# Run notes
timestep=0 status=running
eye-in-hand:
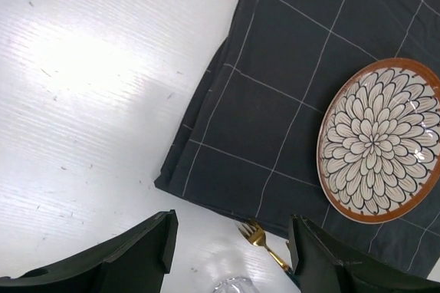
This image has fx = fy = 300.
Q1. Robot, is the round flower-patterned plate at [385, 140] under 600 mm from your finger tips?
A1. yep

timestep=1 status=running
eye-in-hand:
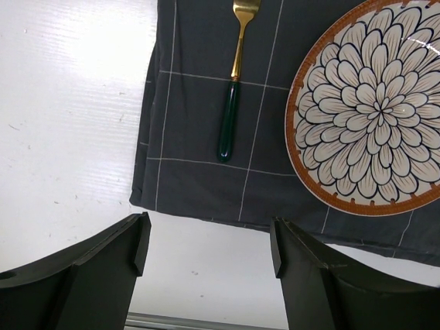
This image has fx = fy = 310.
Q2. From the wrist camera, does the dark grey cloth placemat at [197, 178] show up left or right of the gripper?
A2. left

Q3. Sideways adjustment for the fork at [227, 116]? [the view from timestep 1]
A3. 12 mm right

